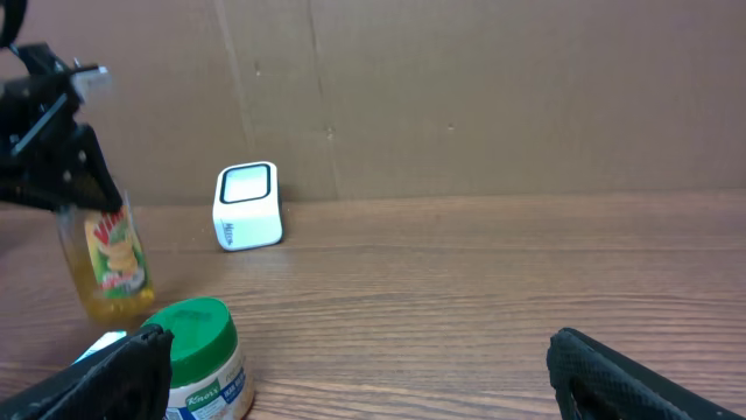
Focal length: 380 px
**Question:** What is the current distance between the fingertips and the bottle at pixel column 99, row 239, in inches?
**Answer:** 13

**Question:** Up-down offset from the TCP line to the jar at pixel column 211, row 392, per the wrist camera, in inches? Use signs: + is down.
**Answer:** 6

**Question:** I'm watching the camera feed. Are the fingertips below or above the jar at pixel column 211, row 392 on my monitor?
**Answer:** Above.

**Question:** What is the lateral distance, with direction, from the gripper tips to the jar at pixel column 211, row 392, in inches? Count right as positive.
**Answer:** -4

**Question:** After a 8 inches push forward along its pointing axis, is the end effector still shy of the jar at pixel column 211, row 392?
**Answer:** Nope.

